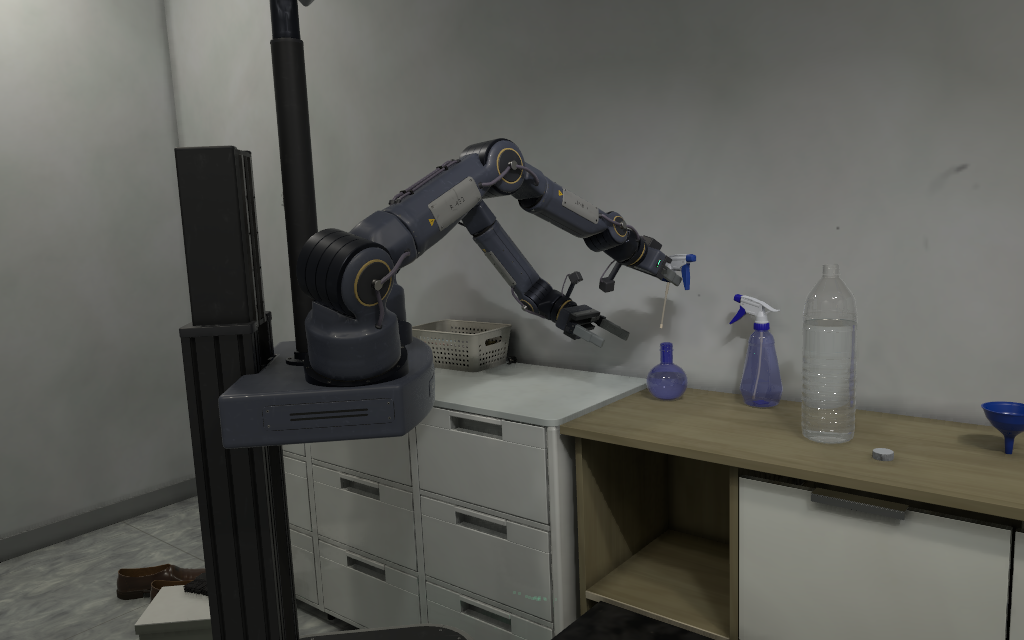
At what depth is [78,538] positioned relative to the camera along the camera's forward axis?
2.829 m

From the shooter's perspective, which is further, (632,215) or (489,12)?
(489,12)

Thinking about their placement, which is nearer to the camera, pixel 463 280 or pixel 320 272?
pixel 320 272

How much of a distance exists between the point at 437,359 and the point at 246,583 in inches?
34.74

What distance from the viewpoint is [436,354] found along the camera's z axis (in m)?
2.079

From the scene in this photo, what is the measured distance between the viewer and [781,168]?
63.01 inches

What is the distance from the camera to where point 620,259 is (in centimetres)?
155.3

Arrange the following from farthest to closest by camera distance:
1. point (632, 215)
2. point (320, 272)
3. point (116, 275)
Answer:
1. point (116, 275)
2. point (632, 215)
3. point (320, 272)

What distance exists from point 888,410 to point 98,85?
2.788 m

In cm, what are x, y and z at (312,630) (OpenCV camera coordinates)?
(-55.2, 85.8, 214.1)

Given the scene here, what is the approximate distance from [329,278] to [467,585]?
38.73 inches

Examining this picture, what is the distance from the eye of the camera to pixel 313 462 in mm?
2093

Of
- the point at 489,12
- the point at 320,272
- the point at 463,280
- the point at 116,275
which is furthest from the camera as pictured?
the point at 116,275

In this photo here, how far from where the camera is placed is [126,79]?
2.892 m

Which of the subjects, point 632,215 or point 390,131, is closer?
point 632,215

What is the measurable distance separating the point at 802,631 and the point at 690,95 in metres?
1.098

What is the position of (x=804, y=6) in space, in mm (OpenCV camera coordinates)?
(577, -618, 1527)

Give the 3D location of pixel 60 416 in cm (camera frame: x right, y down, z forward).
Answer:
(-162.4, 34.7, 278.5)

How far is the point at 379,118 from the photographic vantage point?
2.328 meters

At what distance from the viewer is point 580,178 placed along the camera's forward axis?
191.2cm

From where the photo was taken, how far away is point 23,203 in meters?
2.651

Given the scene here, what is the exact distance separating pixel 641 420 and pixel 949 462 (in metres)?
0.544

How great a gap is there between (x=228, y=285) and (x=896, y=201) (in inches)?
48.09
